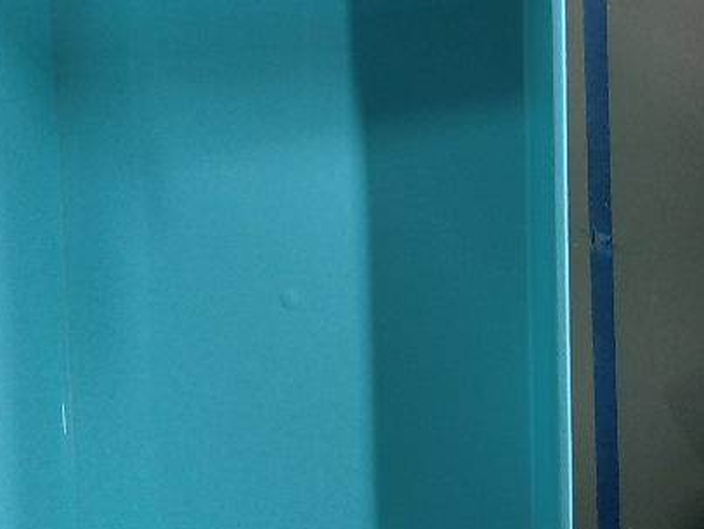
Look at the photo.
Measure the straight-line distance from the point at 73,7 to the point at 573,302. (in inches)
10.7 in.
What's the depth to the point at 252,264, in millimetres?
386 mm.
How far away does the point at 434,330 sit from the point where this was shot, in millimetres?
372 mm.
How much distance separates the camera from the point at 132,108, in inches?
15.4 in.
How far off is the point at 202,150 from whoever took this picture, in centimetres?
38.6 cm.
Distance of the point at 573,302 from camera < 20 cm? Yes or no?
No.
